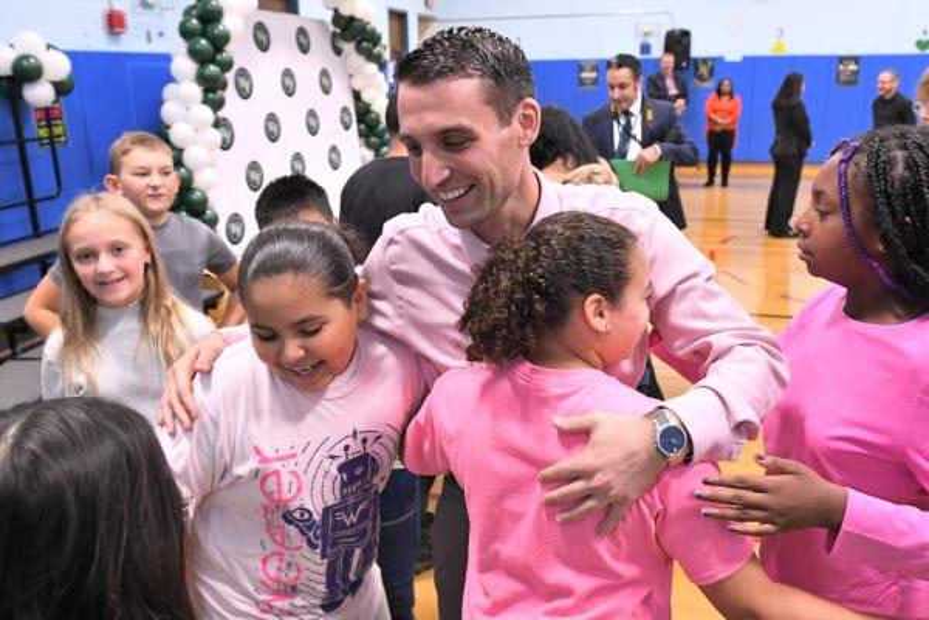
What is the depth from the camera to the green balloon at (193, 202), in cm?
598.4
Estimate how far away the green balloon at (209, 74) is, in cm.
611.7
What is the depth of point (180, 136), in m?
6.039
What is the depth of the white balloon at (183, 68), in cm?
609.4
